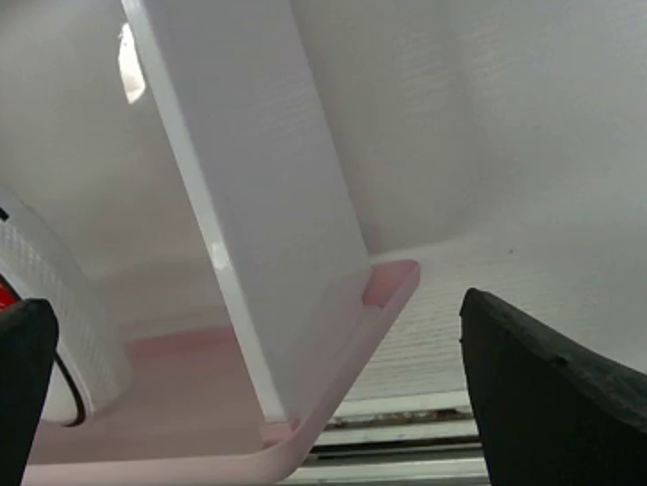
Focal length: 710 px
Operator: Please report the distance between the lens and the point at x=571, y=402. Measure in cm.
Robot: 9.6 cm
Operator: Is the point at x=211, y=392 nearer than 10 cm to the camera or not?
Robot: No
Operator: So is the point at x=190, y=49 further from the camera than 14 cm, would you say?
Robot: Yes
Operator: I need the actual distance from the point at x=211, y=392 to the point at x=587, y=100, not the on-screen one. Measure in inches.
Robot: 9.6 in
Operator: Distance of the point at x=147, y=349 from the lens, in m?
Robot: 0.416 m
